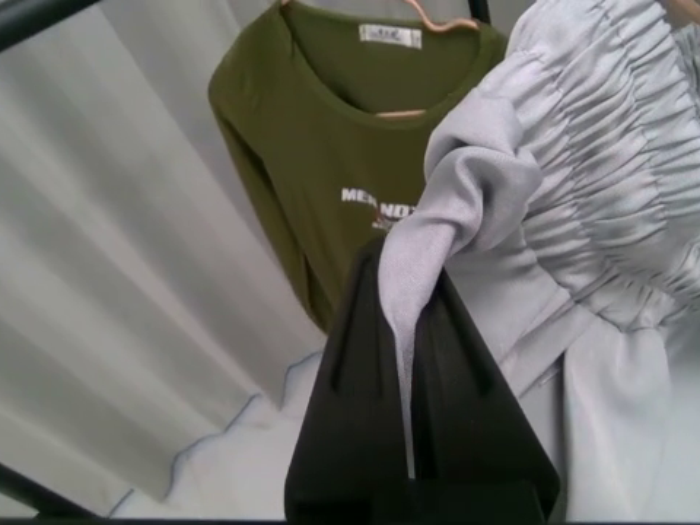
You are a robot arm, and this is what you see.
Query: How distant is the surface at (236, 394) from the surface at (277, 288)?
A: 0.7 feet B: 2.2 feet C: 4.0 feet D: 1.3 feet
Result: D
Query: What distance separates the surface at (204, 37) from the surface at (105, 430)?
A: 2.1 feet B: 5.2 feet C: 3.3 feet
Result: C
Query: What distance is there between the surface at (226, 414) and the surface at (153, 422)?
A: 0.7 feet B: 0.5 feet
Result: A
Query: Which object lies further away from the lens, the surface at (133, 216) or the surface at (226, 414)?
A: the surface at (133, 216) B: the surface at (226, 414)
Result: B
Query: Which is the closer of the two, the surface at (204, 37) or the surface at (105, 430)?
A: the surface at (204, 37) B: the surface at (105, 430)
Result: A
Query: Depth to the surface at (153, 422), please.
A: 4.4 feet B: 1.2 feet C: 2.3 feet D: 8.5 feet
Result: A
Query: distance camera the surface at (277, 288)
A: 2.3 feet B: 4.3 feet C: 0.6 feet D: 1.2 feet
Result: B
Query: Depth reading at the surface at (236, 394)?
A: 4.7 feet B: 7.9 feet
Result: A
